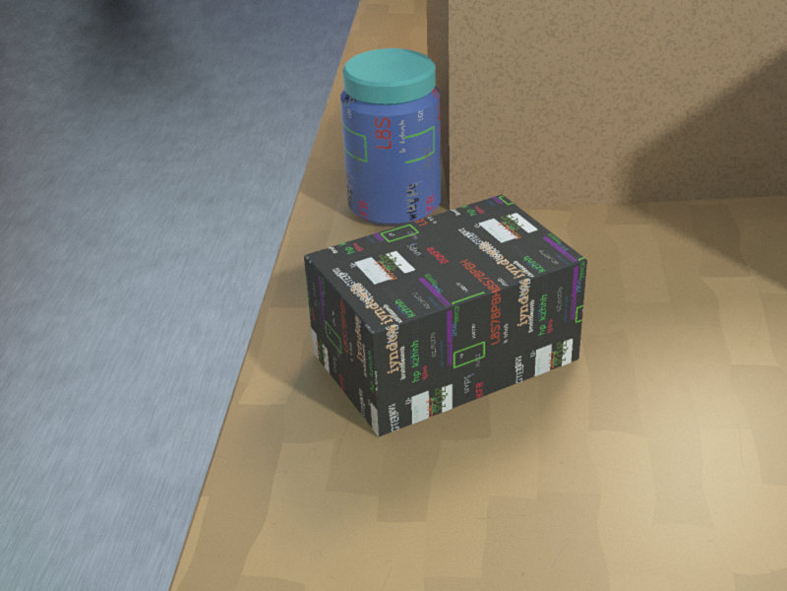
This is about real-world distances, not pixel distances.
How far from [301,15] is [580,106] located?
241.3 cm

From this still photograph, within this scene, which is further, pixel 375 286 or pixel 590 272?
pixel 590 272

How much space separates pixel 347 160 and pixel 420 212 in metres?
0.06

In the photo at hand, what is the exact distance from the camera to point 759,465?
498mm

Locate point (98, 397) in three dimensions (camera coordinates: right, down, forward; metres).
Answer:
(-0.453, 0.157, 1.603)

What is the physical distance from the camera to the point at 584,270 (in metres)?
0.53

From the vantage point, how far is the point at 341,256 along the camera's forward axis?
1.773ft

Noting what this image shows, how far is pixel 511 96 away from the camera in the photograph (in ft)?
2.16

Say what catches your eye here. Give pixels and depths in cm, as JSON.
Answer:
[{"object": "jar", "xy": [392, 136], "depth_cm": 64.7}]

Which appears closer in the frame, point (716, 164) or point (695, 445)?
point (695, 445)

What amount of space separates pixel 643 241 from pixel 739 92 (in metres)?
0.11

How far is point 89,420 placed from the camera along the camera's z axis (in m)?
1.56

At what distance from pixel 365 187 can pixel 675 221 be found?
20.4 centimetres

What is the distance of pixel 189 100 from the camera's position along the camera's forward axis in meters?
2.50

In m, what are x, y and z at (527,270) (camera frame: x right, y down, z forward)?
(0.067, -0.013, 0.524)

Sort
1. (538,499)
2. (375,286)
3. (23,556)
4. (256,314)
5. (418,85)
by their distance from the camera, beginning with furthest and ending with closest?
(256,314)
(23,556)
(418,85)
(375,286)
(538,499)

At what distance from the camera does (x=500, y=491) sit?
0.49 meters

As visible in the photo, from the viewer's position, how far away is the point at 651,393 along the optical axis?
1.785 feet
